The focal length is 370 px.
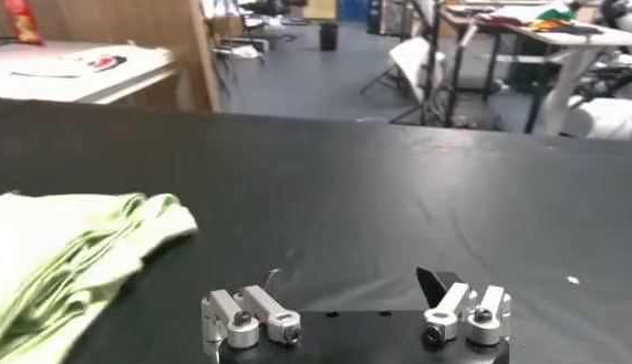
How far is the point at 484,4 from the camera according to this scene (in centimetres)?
253.3

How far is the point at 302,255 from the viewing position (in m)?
0.338

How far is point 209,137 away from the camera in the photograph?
1.865 feet

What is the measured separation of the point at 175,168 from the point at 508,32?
1735 mm

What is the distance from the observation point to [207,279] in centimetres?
31.7

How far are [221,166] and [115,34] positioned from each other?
4.270 feet

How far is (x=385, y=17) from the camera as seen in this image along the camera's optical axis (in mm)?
6006

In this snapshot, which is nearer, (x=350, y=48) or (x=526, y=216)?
(x=526, y=216)

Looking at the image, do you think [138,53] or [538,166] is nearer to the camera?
[538,166]

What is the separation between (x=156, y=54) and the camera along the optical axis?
3.577ft

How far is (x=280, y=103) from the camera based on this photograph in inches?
126.78

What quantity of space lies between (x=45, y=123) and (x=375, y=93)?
9.863ft

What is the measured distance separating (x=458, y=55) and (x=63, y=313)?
2.114 metres

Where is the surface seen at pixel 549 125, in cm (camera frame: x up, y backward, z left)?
(23.9, -149.1, -98.7)

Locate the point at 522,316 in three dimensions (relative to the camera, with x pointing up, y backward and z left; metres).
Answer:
(-0.104, -0.268, -0.159)

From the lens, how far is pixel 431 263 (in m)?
0.321

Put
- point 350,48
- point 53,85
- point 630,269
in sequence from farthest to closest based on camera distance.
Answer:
point 350,48 → point 53,85 → point 630,269

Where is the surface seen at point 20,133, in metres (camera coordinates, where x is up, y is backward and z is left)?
(0.077, -0.601, 0.471)

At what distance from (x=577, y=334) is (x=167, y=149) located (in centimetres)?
52.0

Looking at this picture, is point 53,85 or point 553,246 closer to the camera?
point 553,246

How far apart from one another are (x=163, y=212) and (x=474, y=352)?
0.996 feet

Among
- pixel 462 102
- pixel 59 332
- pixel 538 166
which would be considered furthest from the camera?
pixel 462 102

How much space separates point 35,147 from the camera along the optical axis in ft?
1.824
